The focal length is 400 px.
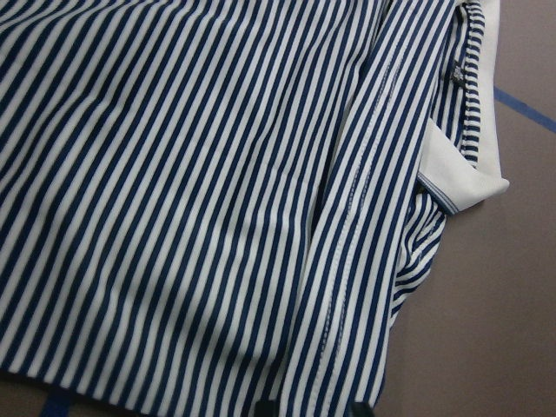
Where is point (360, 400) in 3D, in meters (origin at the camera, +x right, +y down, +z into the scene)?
(0.035, 0.084, 0.173)

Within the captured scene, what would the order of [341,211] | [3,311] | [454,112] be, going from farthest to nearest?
1. [454,112]
2. [341,211]
3. [3,311]

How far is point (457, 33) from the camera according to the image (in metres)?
0.274

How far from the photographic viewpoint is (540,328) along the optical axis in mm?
243

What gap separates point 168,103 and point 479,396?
224 mm

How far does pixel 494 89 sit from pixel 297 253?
198 millimetres

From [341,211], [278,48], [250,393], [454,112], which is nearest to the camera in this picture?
[250,393]

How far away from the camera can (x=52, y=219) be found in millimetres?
161

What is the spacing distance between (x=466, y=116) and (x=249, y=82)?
141mm

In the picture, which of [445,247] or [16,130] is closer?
[16,130]

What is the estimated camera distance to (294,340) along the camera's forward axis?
177mm

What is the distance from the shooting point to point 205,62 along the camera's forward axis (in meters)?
0.203

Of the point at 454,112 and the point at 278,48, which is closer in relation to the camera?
the point at 278,48

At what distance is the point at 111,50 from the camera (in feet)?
0.611

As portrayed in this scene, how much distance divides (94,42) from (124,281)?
11.0 cm

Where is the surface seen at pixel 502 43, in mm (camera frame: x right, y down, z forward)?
(166, -121, 297)

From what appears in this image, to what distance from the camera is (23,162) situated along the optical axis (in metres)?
0.165

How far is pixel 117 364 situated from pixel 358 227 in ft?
0.402

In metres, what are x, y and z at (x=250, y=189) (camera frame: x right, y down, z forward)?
(-0.014, -0.008, 0.195)

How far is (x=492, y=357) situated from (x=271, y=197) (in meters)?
0.156

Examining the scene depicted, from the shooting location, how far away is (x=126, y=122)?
18.4 cm

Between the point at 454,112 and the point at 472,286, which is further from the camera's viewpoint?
the point at 454,112

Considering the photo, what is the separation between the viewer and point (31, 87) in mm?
173
